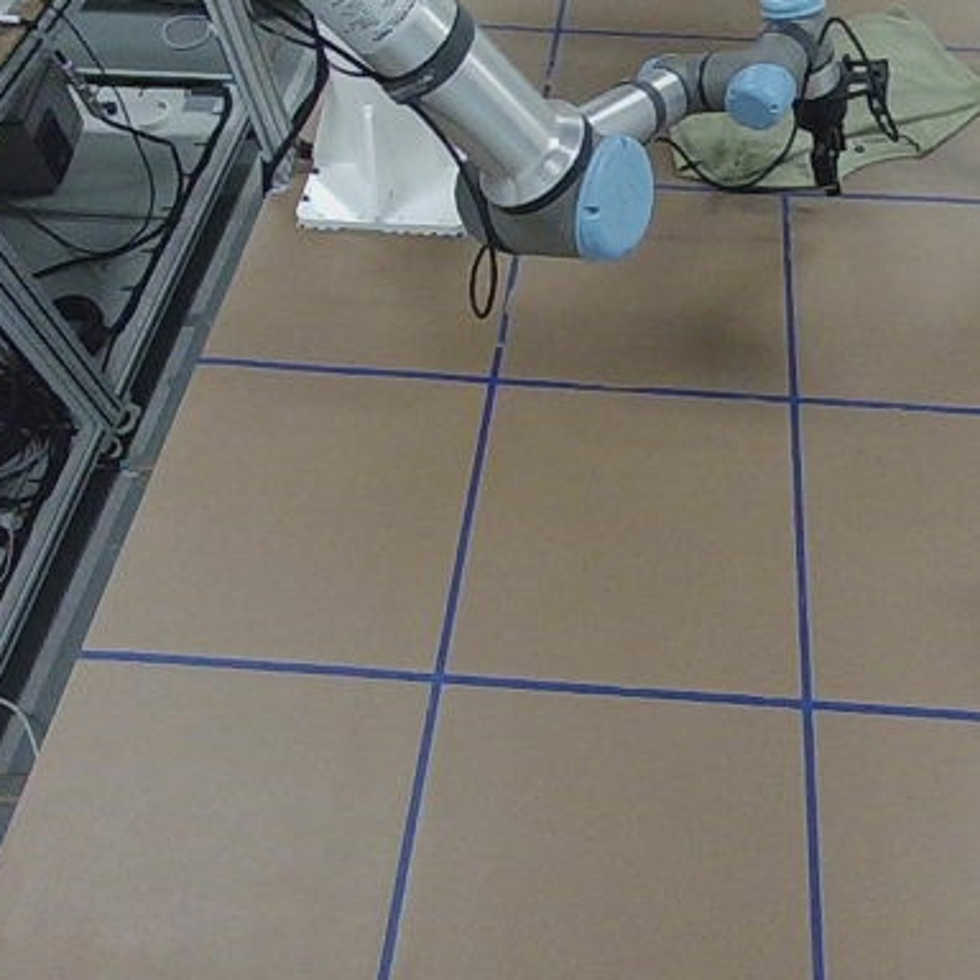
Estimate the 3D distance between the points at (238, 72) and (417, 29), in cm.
75.5
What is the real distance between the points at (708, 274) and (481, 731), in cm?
71.0
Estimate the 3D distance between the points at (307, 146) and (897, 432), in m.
0.982
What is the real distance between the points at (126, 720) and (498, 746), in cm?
39.6
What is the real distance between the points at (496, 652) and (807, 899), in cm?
39.9
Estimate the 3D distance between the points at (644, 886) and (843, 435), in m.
0.588
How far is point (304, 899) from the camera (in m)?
0.897
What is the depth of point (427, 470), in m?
1.172
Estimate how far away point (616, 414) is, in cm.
122.2
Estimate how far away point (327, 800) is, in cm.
95.3
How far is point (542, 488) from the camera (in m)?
1.158
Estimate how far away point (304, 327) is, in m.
1.305
